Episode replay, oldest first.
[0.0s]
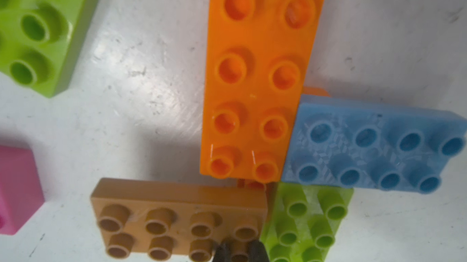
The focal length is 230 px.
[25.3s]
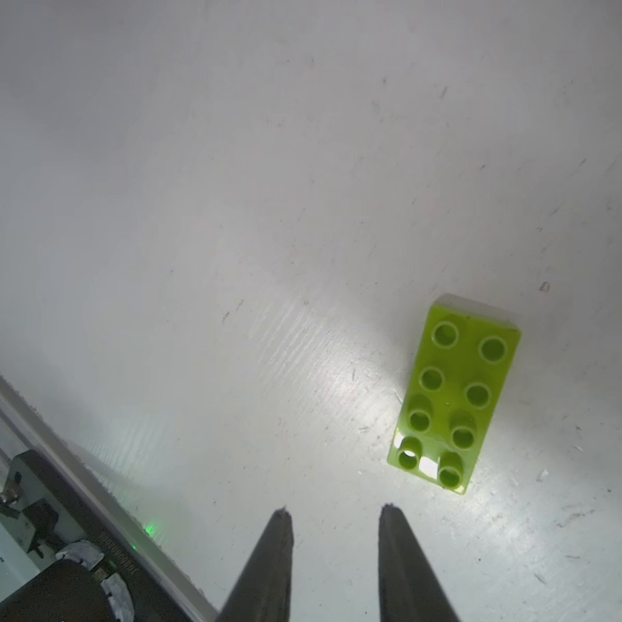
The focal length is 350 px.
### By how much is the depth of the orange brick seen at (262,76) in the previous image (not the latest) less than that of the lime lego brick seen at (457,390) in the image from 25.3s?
5.0cm.

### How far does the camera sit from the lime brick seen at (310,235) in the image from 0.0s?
10.2cm.

